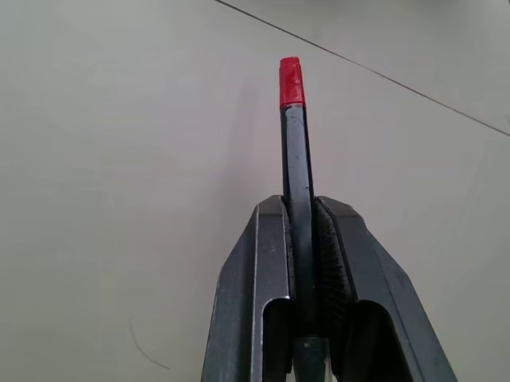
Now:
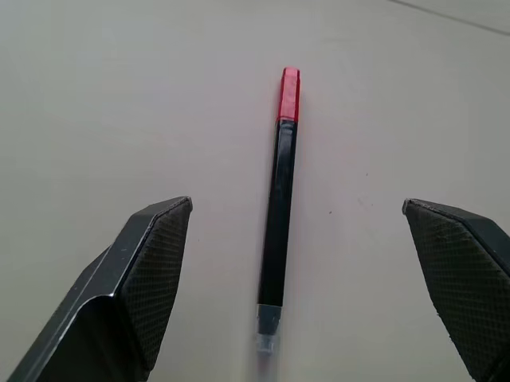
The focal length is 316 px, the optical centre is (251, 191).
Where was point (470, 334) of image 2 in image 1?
on the gripper
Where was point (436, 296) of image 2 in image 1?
on the gripper
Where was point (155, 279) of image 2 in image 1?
on the gripper
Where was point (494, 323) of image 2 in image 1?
on the gripper
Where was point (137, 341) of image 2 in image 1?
on the gripper
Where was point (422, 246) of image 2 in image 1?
on the gripper
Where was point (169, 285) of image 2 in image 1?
on the gripper
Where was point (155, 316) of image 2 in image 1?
on the gripper
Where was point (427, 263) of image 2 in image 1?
on the gripper
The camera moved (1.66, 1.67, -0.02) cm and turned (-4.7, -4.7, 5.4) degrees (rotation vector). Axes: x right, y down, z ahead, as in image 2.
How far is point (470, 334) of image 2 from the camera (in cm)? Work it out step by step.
In image 1: it moves with the camera, so can't triangulate
Estimated depth ≈ 7.0 cm
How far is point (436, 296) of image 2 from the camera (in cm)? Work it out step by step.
In image 1: it moves with the camera, so can't triangulate
Estimated depth ≈ 8.5 cm
